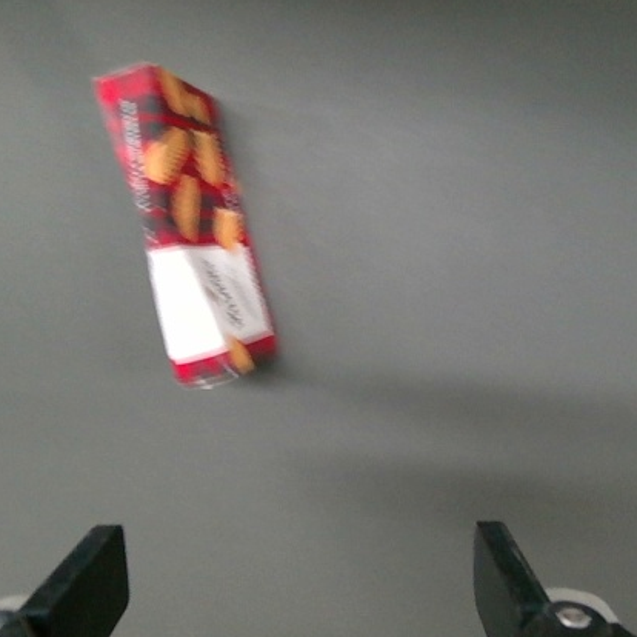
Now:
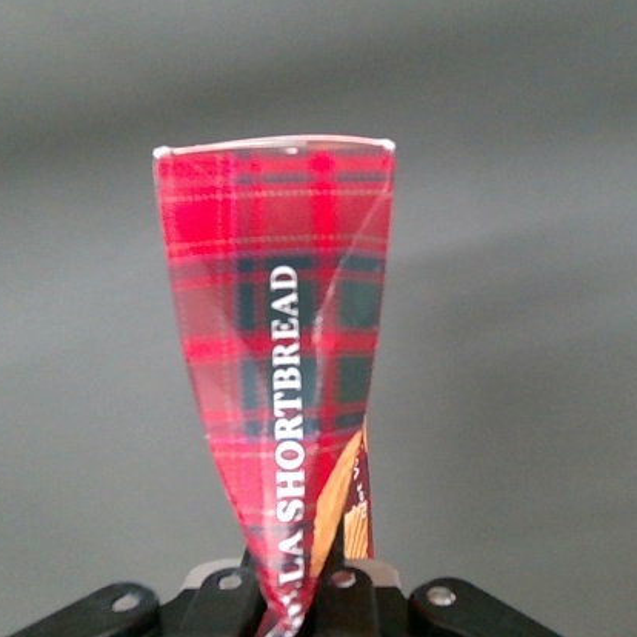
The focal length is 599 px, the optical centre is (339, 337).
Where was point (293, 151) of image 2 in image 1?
moved
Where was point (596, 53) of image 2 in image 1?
out of view
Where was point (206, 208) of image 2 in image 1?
moved
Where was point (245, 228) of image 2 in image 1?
moved
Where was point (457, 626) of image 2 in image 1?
on the gripper
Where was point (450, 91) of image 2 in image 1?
out of view
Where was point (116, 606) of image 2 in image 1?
on the gripper
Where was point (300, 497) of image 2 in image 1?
moved
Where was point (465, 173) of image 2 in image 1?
out of view
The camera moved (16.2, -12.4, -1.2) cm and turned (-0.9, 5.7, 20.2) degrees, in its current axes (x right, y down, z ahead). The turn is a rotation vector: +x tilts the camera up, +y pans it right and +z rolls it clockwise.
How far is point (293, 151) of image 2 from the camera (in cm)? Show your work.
Same point in image 1: it moved, so can't triangulate
Depth: about 10.1 cm
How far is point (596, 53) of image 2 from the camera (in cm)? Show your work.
Same point in image 1: out of view, so can't triangulate
Depth: about 42.9 cm
